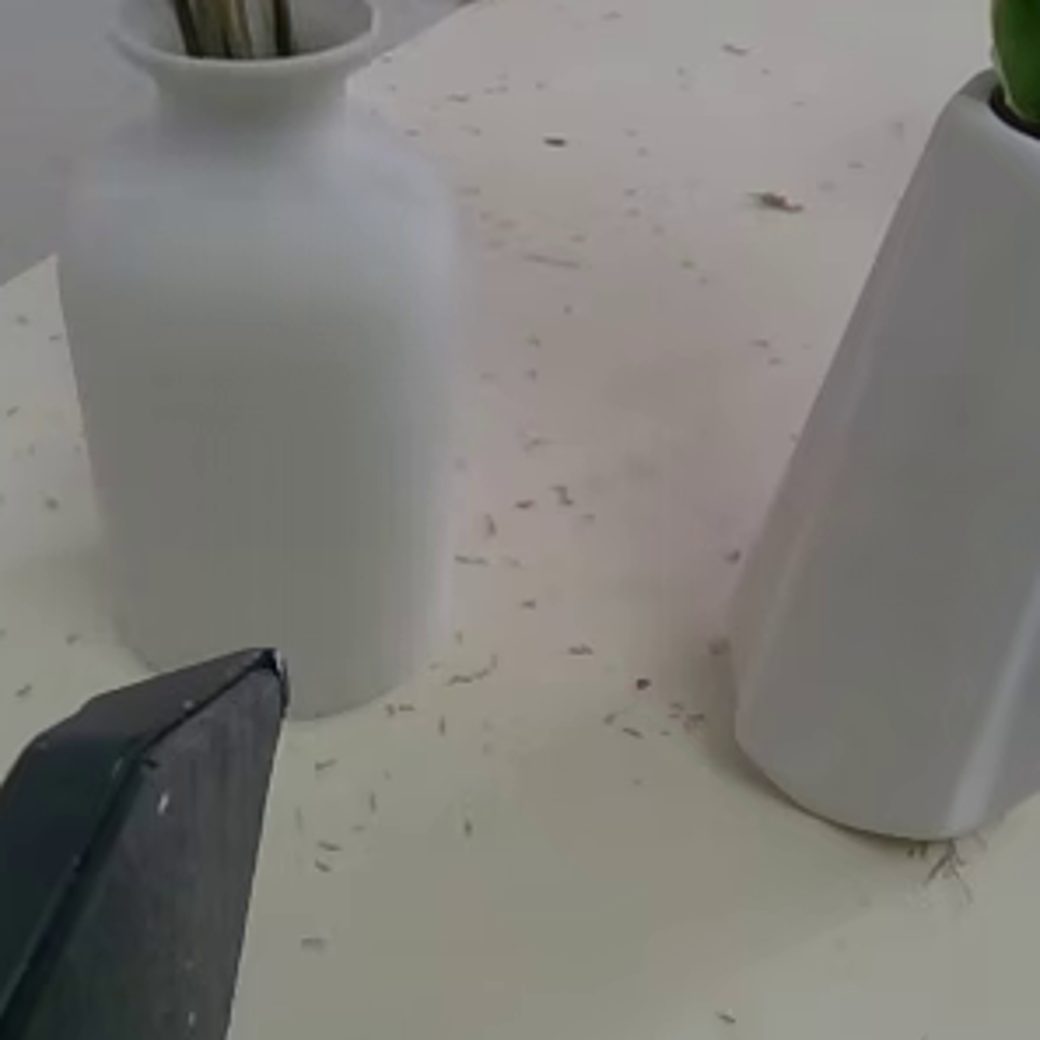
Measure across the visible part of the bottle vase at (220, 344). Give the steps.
True size ~ 7.0 cm
Endpoints: (68, 344), (456, 344)
Size in the image = 456 - 68 = 388 px
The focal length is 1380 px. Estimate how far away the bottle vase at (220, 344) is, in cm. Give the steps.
Depth = focal length * true size / size in the image = 1380 * 7.0 / 388 = 24.9 cm
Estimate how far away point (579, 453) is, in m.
0.378
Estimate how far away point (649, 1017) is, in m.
0.254
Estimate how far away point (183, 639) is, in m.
0.284
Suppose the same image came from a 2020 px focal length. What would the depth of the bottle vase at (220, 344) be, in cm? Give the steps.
Depth = focal length * true size / size in the image = 2020 * 7.0 / 388 = 36.4 cm
